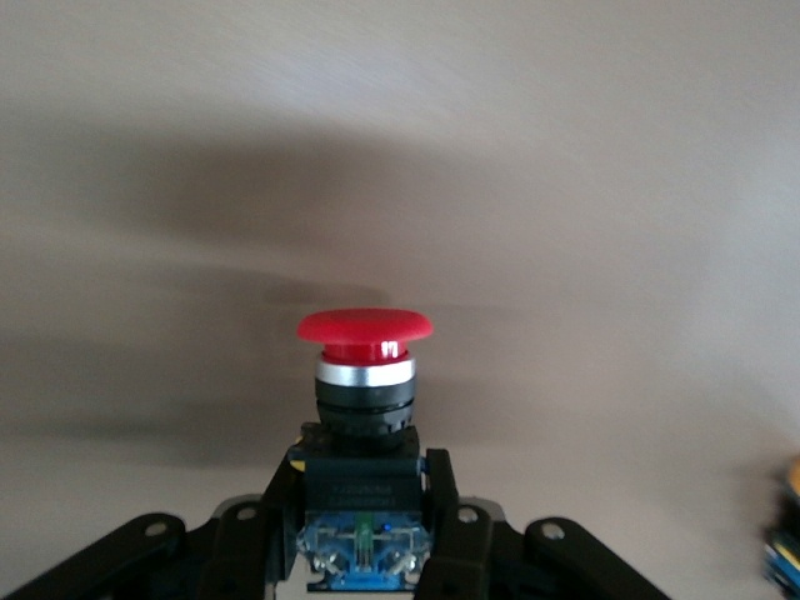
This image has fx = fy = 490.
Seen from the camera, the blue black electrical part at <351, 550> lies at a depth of 14 centimetres.
